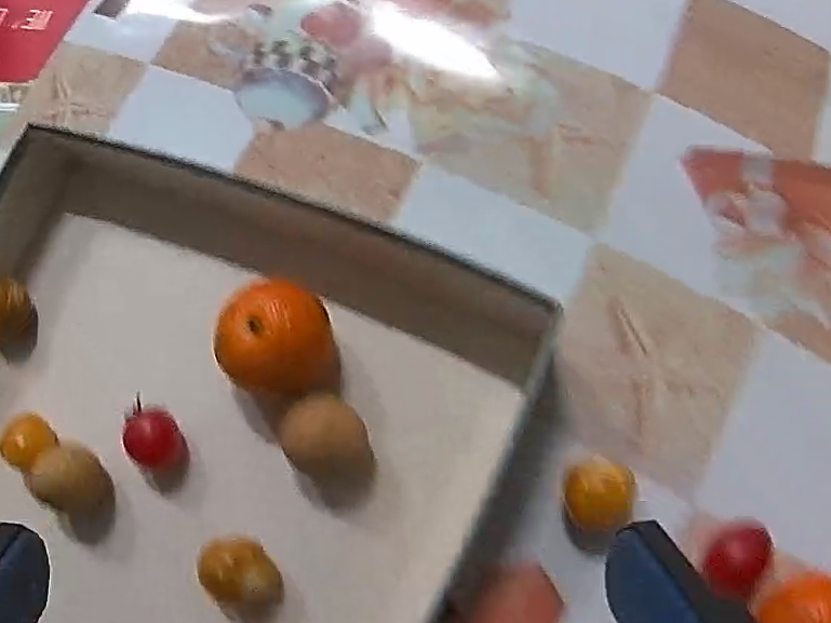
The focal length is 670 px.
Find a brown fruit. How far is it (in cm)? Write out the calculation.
Location: (325, 439)
Edges: (280, 441), (365, 427)
Apparent size = sqrt((365 - 280)**2 + (441 - 427)**2) = 86 px
Real size ~ 2.5 cm
Depth = focal length * real size / apparent size = 670 * 2.5 / 86 = 19.5 cm
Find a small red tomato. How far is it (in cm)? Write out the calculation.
Location: (151, 434)
Edges: (125, 420), (183, 456)
Apparent size = sqrt((183 - 125)**2 + (456 - 420)**2) = 68 px
Real size ~ 2.2 cm
Depth = focal length * real size / apparent size = 670 * 2.2 / 68 = 21.7 cm
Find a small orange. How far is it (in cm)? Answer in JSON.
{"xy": [595, 488], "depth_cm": 17.2}
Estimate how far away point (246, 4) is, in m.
0.259
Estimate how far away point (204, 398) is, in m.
0.223
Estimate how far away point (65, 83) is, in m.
0.277
